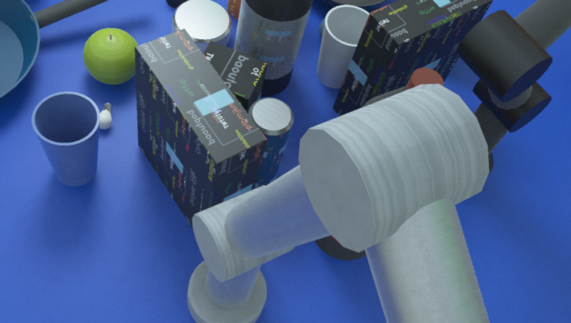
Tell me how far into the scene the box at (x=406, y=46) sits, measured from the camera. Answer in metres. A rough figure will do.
0.79
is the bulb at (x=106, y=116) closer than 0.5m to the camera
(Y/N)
N.
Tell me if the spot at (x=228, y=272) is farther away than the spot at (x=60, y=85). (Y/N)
N.
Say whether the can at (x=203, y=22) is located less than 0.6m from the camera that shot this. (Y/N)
N.
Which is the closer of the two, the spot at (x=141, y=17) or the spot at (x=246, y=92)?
spot at (x=246, y=92)
